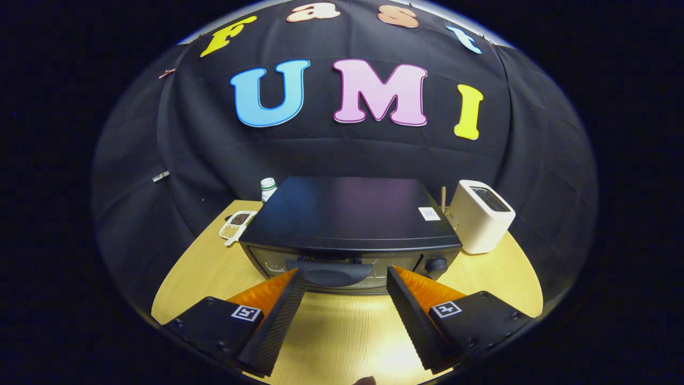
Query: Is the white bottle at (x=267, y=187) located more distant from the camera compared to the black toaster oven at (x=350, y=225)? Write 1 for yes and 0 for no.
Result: 1
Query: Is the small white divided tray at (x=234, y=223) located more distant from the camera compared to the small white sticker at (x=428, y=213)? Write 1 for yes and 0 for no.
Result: 1
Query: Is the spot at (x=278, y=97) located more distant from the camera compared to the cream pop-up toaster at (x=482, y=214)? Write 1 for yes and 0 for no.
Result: 1
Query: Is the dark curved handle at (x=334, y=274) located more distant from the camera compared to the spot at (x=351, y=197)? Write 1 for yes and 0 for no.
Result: 0
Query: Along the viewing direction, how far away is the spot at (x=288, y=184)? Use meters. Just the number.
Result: 0.364
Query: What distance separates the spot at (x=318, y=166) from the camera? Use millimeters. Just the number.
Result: 730
